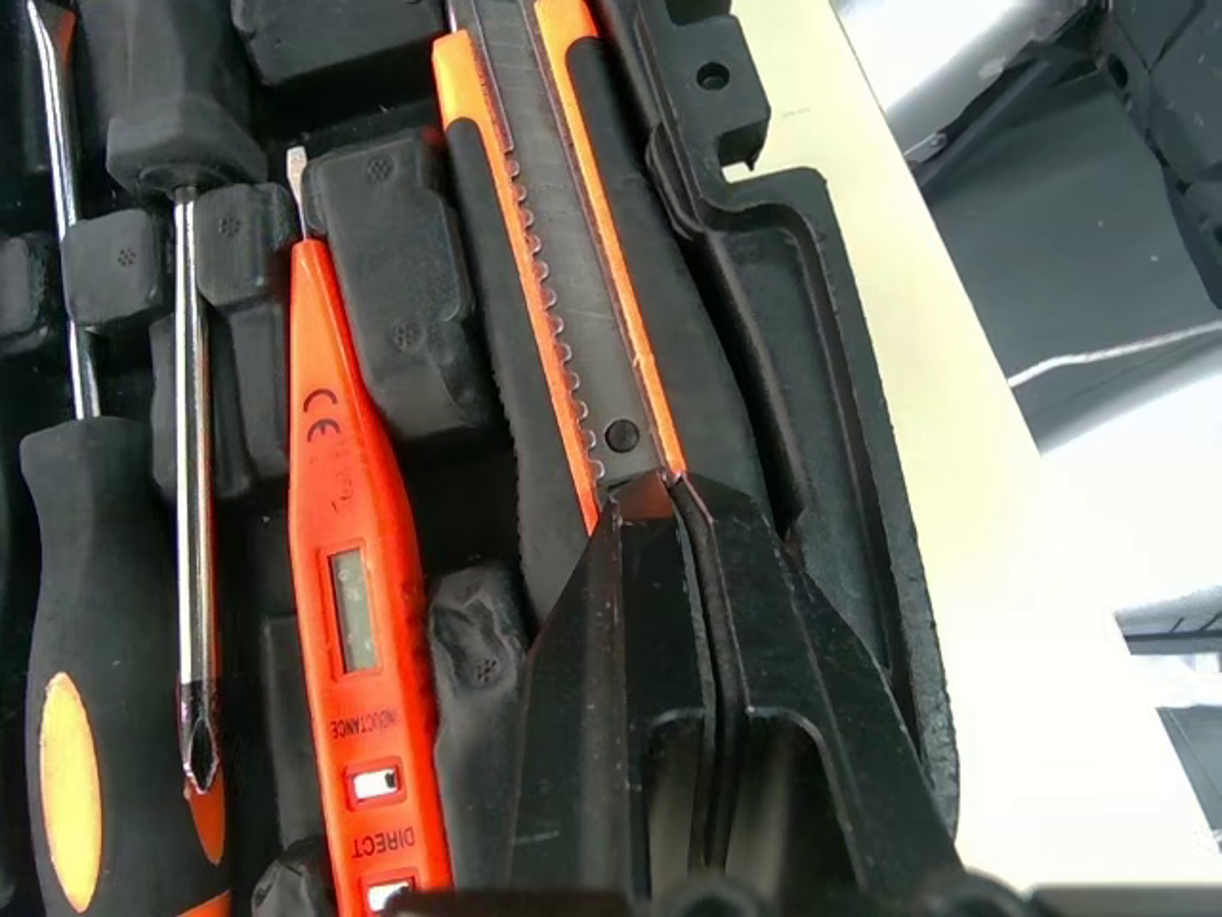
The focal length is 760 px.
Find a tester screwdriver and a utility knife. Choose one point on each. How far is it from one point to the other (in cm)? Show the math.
Tester screwdriver: at (342, 574), depth ≈ 10.5 cm
Utility knife: at (564, 266), depth ≈ 11.2 cm
Difference across the image ≈ 5.4 cm
Depth difference = 11.2 - 10.5 = 0.7 cm
Total distance = sqrt(difference across the image^2 + depth difference^2) = sqrt(5.4^2 + 0.7^2) = 5.4 cm
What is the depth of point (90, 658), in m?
0.10
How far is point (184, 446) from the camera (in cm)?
11.3
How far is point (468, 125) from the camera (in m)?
0.12
